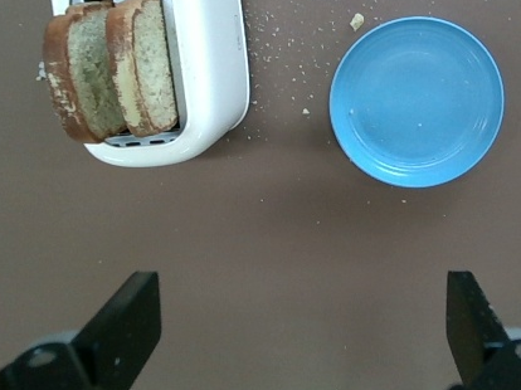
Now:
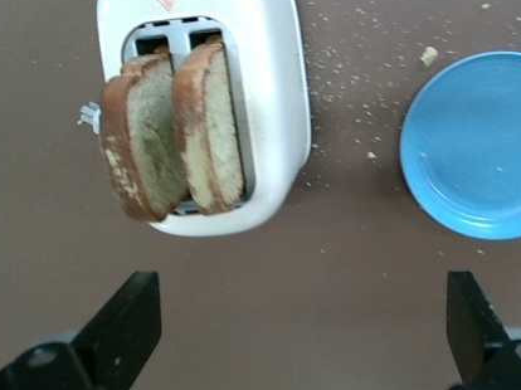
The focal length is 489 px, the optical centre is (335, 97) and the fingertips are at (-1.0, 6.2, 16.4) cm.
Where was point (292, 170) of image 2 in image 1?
[226, 114]
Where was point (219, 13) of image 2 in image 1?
out of view
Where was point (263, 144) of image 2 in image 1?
[194, 82]
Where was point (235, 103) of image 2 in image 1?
[170, 48]
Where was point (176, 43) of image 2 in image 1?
out of view
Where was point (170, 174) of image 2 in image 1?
[109, 104]
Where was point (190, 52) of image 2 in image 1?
out of view
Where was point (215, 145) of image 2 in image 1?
[145, 75]
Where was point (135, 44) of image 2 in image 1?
out of view
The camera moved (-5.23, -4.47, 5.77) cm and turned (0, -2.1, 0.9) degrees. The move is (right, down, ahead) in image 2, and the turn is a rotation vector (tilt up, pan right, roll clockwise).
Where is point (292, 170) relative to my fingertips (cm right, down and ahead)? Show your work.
Same point in image 1: (226, 114)
Lens distortion: small
With the camera's turn undone = (226, 114) rotated by (0, 2.1, -0.9) degrees = (245, 115)
Disparity in y = 115 - 170 = -55 px
Pixels from centre = 115 - 97 = 18 px
Depth = (focal length × move down - pixels from centre × move ahead) / disparity = (489 × (-4.47) - 18 × 5.77) / (-55) = (-2185.83 - 103.86) / (-55) = -2289.69 / (-55) = 41.6 cm
Right of the camera = (x - centre x) × depth / focal length = (292 - 335) × 41.6 / 489 = -3.7 cm
Down from the camera = (y - centre y) × depth / focal length = (170 - 97) × 41.6 / 489 = 6.2 cm
From the fingertips = (right, down, depth) - fingertips = (-3.7, 6.2, 41.6) - (-1.0, 6.2, 16.4) = (-2.7, 0.0, 25.2) cm
Would closing now pinch that exact spot? no
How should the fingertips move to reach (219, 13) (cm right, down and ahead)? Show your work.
Same point in image 1: out of view, so can't triangulate
Estimated depth ≈ 34.9 cm
Right of the camera = (x - centre x) × depth / focal length = (219 - 335) × 34.9 / 489 = -8.3 cm
Down from the camera = (y - centre y) × depth / focal length = (13 - 97) × 34.9 / 489 = -6.0 cm
From the fingertips = (right, down, depth) - fingertips = (-8.3, -6.0, 34.9) - (-1.0, 6.2, 16.4) = (-7.3, -12.2, 18.5) cm
Would closing now pinch that exact spot? no
